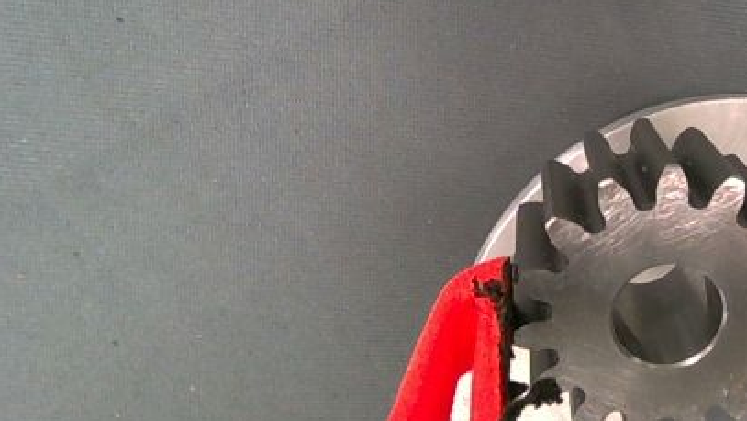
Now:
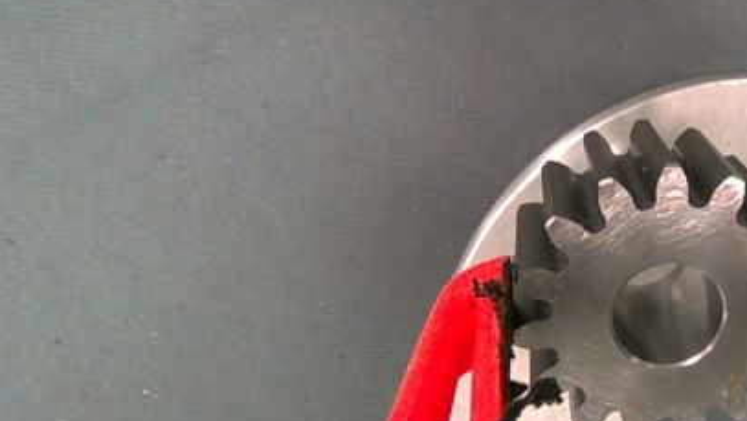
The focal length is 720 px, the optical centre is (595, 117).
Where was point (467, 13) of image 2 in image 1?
[474, 46]
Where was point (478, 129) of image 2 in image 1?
[485, 148]
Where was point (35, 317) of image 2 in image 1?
[96, 321]
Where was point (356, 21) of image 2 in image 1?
[377, 54]
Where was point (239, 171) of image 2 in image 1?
[274, 189]
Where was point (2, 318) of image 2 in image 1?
[68, 323]
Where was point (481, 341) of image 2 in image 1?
on the gripper
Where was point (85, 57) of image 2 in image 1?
[140, 91]
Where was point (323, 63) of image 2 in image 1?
[348, 92]
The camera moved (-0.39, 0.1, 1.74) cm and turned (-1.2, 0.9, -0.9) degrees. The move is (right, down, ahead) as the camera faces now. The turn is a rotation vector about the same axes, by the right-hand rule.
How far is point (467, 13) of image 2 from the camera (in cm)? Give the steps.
Match in image 1: (474, 46)
Lens distortion: small
Corrected for the turn = (474, 46) rotated by (1.2, -0.9, 0.9) degrees = (463, 29)
Disparity in y = 29 - 13 = 16 px
Pixels from centre = 29 - 117 = -88 px
Depth = (focal length * move down - pixels from centre * move ahead) / disparity = (720 * 0.1 - (-88) * 1.74) / 16 = (72 - (-153.12)) / 16 = 225.12 / 16 = 14.1 cm
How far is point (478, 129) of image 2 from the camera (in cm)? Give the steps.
Match in image 1: (485, 148)
Lens distortion: small
Corrected for the turn = (485, 148) rotated by (1.2, -0.9, 0.9) degrees = (473, 131)
Disparity in x = 473 - 478 = -5 px, too small to triangulate
Estimated depth: about 15.2 cm
